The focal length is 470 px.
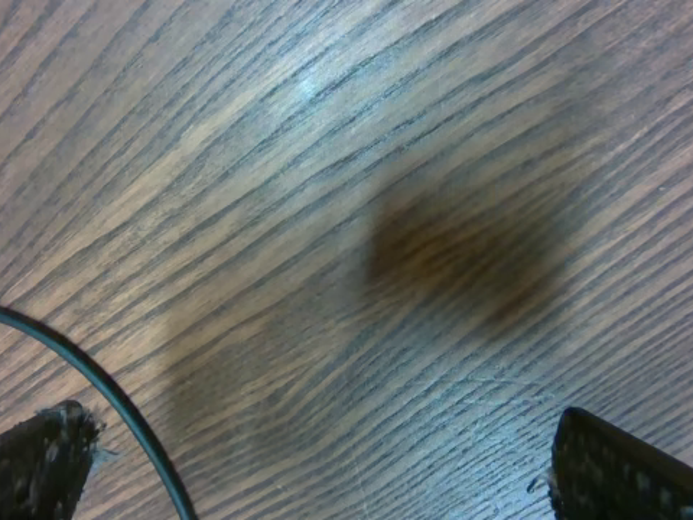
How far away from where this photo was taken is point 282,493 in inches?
5.65

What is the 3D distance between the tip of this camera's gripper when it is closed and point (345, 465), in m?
0.053

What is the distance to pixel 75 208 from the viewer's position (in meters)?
0.133

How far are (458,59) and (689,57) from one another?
0.176ft

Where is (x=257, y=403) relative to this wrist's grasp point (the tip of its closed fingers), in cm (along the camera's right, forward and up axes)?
(-2.3, 4.4, -0.8)

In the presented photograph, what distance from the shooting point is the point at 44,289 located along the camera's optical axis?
0.138 m

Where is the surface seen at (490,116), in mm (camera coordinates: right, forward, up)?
(36, 119, 36)

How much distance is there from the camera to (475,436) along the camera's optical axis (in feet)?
0.442

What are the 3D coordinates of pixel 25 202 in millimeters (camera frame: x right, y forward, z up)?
(-95, 134, 17)

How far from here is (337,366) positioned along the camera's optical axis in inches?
5.29

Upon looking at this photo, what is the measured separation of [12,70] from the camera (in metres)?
0.127

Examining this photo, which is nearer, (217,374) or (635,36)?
(635,36)

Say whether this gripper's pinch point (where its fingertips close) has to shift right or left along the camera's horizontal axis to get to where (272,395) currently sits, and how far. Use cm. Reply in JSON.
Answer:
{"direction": "left", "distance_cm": 1.8}

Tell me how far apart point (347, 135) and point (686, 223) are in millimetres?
89

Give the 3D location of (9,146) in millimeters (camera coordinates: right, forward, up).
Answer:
(-98, 131, 33)

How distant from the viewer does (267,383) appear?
13.7 cm

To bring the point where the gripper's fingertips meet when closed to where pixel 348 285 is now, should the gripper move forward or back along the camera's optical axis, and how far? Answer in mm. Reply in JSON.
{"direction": "forward", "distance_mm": 35}

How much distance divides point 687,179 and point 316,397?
112 mm

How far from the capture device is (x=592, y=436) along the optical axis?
3.34 inches

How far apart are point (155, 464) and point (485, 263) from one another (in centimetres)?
11.8

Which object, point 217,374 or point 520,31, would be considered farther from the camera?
point 217,374

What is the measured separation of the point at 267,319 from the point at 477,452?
2.80 inches

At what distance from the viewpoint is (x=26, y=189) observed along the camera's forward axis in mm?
133

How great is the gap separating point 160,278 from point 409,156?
0.078 metres
